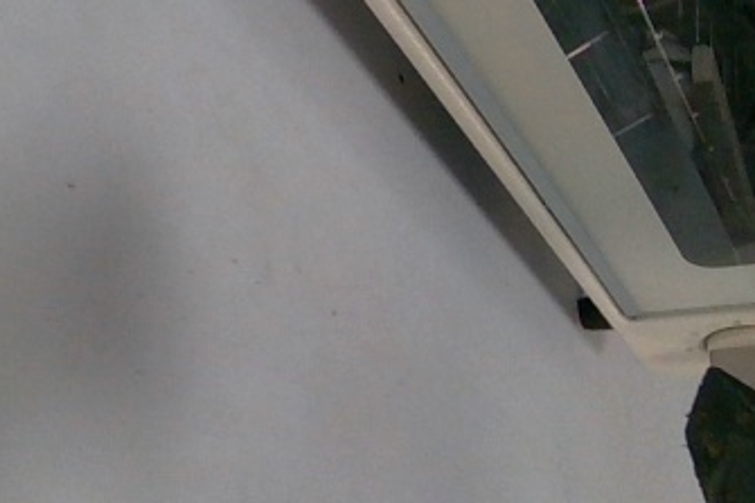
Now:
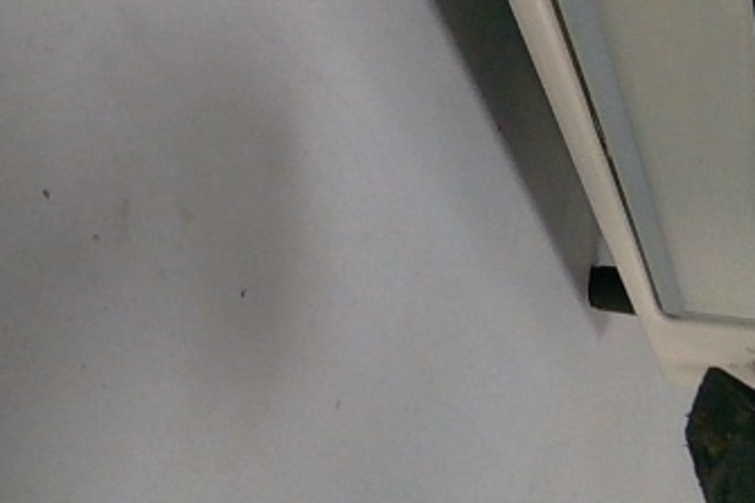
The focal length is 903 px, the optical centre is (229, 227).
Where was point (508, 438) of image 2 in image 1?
[534, 424]
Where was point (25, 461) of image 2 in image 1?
[250, 405]
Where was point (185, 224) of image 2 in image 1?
[302, 283]
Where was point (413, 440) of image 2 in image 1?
[460, 418]
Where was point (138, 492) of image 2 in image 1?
[303, 429]
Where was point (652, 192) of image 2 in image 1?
[585, 232]
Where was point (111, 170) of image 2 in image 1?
[264, 258]
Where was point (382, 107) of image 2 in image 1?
[398, 206]
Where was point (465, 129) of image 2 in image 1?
[456, 212]
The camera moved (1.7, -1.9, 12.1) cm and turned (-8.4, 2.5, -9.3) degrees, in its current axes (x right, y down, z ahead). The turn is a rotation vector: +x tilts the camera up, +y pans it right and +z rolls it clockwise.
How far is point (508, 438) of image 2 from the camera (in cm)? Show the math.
In image 1: (534, 424)
Lens distortion: small
Corrected for the turn = (534, 424) rotated by (8.4, -2.5, 9.3) degrees = (460, 329)
Parallax in y = 329 − 438 = -109 px
Pixels from centre = 329 − 227 = 102 px
Depth = (focal length × move down − pixels from centre × move ahead) ÷ parallax = (903 × (-1.9) − 102 × 12.1) ÷ (-109) = (-1715.7 − 1234.2) ÷ (-109) = -2949.9 ÷ (-109) = 27.1 cm
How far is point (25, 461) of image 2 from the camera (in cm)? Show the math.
In image 1: (250, 405)
Lens distortion: small
Corrected for the turn = (250, 405) rotated by (8.4, -2.5, 9.3) degrees = (193, 269)
Parallax in y = 269 − 461 = -192 px
Pixels from centre = 269 − 227 = 42 px
Depth = (focal length × move down − pixels from centre × move ahead) ÷ parallax = (903 × (-1.9) − 42 × 12.1) ÷ (-192) = (-1715.7 − 508.2) ÷ (-192) = -2223.9 ÷ (-192) = 11.6 cm
